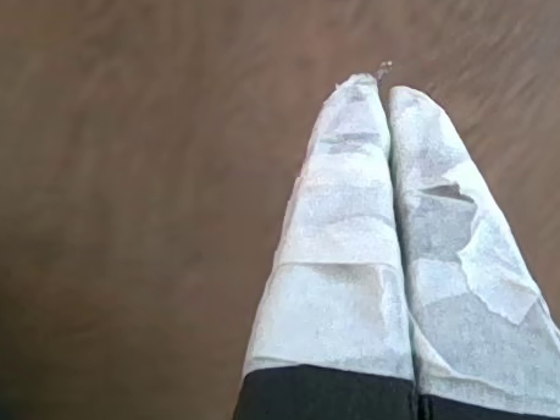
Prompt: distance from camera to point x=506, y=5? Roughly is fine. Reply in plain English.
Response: Roughly 668 millimetres.

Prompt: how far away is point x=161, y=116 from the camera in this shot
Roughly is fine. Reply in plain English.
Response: Estimated at 661 millimetres.

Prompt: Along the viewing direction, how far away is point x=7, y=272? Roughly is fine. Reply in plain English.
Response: Somewhere near 657 millimetres.

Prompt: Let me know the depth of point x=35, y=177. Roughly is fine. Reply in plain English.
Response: Its depth is about 657 millimetres.

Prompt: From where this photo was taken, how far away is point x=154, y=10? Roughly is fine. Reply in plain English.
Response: It's about 660 millimetres away.

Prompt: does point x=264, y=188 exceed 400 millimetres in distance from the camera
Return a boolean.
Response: true

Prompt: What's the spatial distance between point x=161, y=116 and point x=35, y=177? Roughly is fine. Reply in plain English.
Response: Roughly 115 millimetres.

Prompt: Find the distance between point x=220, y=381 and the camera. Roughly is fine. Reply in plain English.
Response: Point x=220, y=381 sits about 665 millimetres away.

